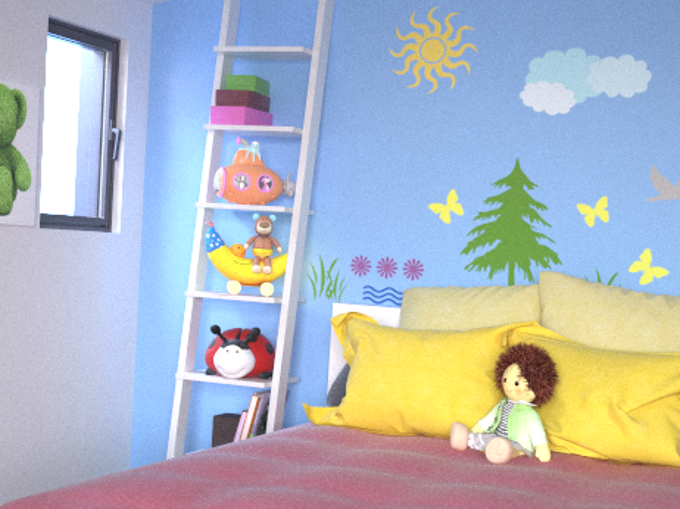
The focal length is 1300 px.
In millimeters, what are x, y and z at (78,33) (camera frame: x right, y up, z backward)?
(-893, 753, -4528)

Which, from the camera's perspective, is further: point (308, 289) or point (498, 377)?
point (308, 289)

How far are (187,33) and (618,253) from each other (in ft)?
5.80

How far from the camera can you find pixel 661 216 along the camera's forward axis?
13.7ft

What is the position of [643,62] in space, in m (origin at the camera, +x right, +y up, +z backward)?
(0.97, 0.61, -4.21)

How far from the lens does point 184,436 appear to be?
4525mm

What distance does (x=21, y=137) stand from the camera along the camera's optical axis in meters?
4.15

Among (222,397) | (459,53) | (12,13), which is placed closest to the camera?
(12,13)

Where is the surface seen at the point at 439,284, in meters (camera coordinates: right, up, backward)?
(0.34, -0.10, -4.45)

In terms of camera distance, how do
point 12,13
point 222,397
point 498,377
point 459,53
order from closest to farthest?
point 498,377 < point 12,13 < point 459,53 < point 222,397

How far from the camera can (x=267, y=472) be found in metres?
3.05

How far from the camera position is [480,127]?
14.5 ft

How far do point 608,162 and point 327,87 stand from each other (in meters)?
1.03

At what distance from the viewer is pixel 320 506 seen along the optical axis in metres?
2.67

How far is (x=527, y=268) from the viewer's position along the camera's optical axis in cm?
434

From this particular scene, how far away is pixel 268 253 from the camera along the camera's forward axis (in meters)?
4.47

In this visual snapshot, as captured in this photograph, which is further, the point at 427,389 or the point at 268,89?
the point at 268,89

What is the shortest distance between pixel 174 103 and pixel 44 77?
0.66 m

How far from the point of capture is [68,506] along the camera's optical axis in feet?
8.74

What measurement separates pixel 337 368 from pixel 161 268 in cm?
83

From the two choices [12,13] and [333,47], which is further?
[333,47]

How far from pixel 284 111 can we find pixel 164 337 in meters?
0.95

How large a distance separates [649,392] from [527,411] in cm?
34
